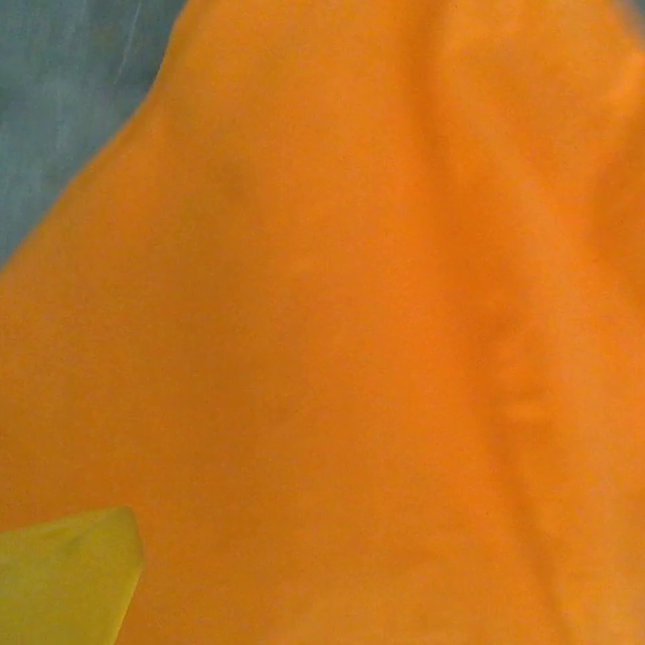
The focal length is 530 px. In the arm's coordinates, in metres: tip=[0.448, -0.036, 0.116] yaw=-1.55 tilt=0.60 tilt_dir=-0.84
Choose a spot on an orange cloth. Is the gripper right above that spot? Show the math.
Orange cloth: at (398, 336)
Where the gripper would land: (278, 416)
Offset right in the image: about 0.043 m
Offset up in the image: about 0.024 m
Image right, in the arm's axes = (cos(yaw), sin(yaw)) = (cos(-1.55), sin(-1.55)) = (0.021, -1.000)
Image up, in the arm's axes = (-sin(yaw), cos(yaw)) = (1.000, 0.021)
Move = offset right * image right + offset up * image up = 0.043 * (0.021, -1.000) + 0.024 * (1.000, 0.021) = (0.025, -0.042) m
New position = tip + move = (0.448, -0.036) + (0.025, -0.042) = (0.473, -0.078) m
Length of the move = sqrt(0.025^2 + (-0.042)^2) = 0.049 m
Lined up (within 0.02 m)? 0.049 >= 0.02, so no
